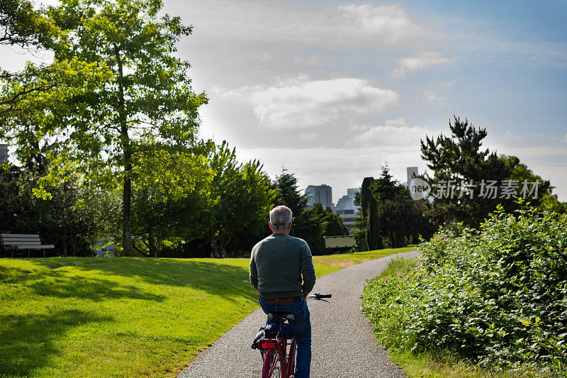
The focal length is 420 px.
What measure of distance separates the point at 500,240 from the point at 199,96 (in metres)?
19.1

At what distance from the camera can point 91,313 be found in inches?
370

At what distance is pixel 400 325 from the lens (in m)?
7.71

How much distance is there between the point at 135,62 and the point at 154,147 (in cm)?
489

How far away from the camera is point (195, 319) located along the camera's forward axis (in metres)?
10.0

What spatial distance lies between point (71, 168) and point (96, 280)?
1112 centimetres

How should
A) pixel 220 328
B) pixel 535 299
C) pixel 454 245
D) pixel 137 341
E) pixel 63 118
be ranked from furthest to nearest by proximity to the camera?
pixel 63 118 → pixel 454 245 → pixel 220 328 → pixel 137 341 → pixel 535 299

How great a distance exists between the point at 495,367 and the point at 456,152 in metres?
30.9

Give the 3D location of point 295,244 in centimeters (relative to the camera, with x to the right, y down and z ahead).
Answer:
(13, 57, 435)

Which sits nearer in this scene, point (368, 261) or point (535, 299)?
point (535, 299)

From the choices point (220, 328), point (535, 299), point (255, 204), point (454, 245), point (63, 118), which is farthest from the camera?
point (255, 204)

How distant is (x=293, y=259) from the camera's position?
433cm

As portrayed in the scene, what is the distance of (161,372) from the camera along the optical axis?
6.40 m

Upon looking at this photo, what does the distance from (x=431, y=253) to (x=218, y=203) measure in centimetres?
2728

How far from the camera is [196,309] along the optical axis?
11.1 meters

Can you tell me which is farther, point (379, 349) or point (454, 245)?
point (454, 245)

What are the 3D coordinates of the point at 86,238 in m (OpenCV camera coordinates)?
(-15.62, 3.93, 33.16)

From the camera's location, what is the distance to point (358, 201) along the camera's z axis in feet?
238

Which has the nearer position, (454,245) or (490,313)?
(490,313)

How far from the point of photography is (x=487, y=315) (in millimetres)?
6586

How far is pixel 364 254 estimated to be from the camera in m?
37.0

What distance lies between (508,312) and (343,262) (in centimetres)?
2307

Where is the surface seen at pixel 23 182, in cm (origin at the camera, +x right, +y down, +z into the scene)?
(-1917, -47, 3083)
